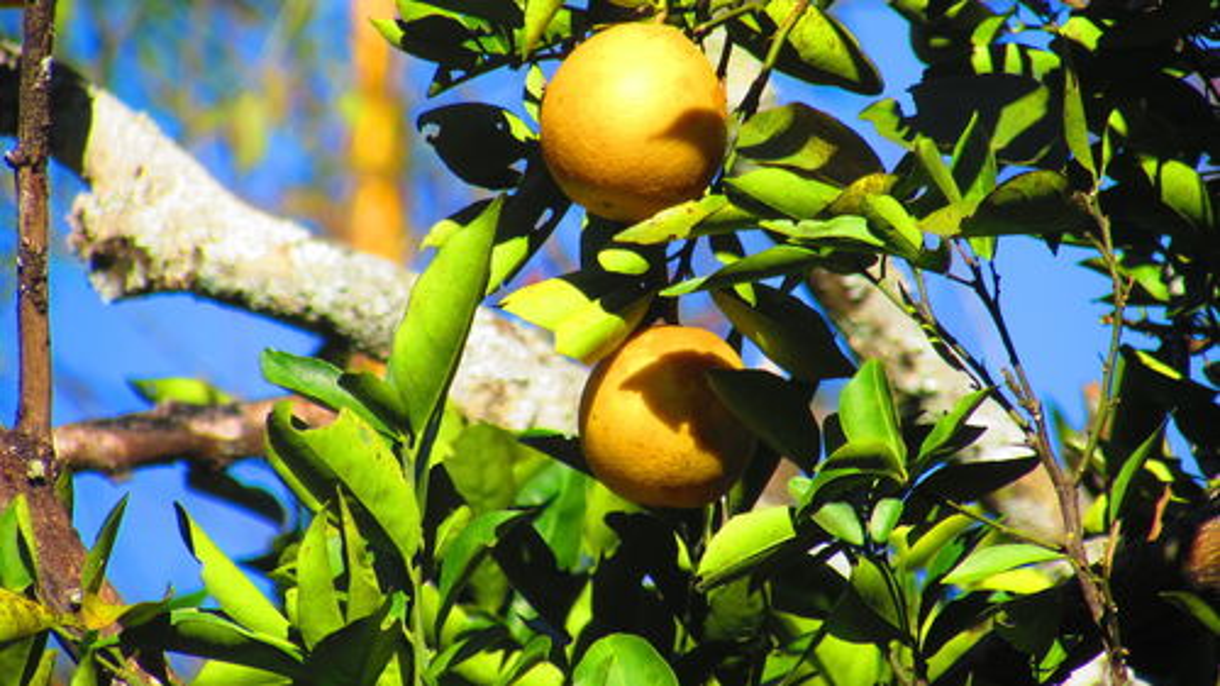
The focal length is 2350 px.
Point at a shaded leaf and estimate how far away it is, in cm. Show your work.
Position in the image: (786, 333)
Edge pixels: (713, 291), (850, 372)
Span in the image = √((850 − 713)² + (372 − 291)²) = 159 px
Real span ≈ 5.9 cm
Depth = focal length × real span ÷ span in the image = 2350 × 5.9 ÷ 159 = 87.2 cm
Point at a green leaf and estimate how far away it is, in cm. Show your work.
Position in the image: (442, 318)
Edge pixels: (411, 426), (498, 198)
Span in the image = √((498 − 411)² + (426 − 198)²) = 244 px
Real span ≈ 8.5 cm
Depth = focal length × real span ÷ span in the image = 2350 × 8.5 ÷ 244 = 81.9 cm
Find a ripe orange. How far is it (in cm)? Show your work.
Position in the image: (633, 123)
Edge pixels: (596, 213), (674, 28)
Span in the image = √((674 − 596)² + (213 − 28)²) = 201 px
Real span ≈ 7.3 cm
Depth = focal length × real span ÷ span in the image = 2350 × 7.3 ÷ 201 = 85.3 cm
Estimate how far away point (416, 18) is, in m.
0.915
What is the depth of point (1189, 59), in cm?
97.6
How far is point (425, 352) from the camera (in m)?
0.830
